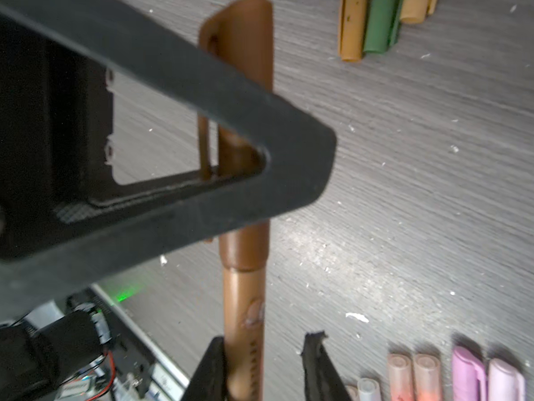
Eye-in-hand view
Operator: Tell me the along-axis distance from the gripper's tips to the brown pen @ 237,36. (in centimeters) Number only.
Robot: 0.8
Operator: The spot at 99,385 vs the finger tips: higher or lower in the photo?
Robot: lower
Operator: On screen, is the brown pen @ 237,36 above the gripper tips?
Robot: yes
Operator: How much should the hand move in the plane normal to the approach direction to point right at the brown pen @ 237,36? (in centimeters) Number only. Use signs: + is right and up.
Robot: (-0.6, +8.4)
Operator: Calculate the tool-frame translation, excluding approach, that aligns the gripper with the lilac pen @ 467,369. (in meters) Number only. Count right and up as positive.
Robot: (+0.119, -0.087)
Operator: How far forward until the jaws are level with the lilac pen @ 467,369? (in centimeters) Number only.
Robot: 4.9
